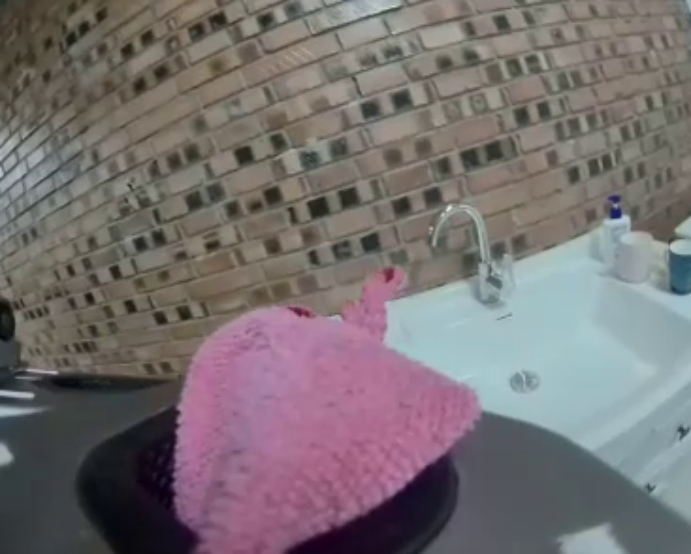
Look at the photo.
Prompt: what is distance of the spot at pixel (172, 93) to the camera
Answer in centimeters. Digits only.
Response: 52.8

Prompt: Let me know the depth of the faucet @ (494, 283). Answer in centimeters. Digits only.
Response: 65.3

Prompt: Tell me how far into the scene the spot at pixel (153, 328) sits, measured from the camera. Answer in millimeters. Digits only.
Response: 758

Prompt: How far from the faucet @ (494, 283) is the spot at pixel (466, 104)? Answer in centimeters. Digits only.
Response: 41.5

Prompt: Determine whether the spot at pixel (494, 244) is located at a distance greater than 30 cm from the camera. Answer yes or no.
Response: Yes.

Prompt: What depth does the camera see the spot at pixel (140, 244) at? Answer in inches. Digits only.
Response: 26.0

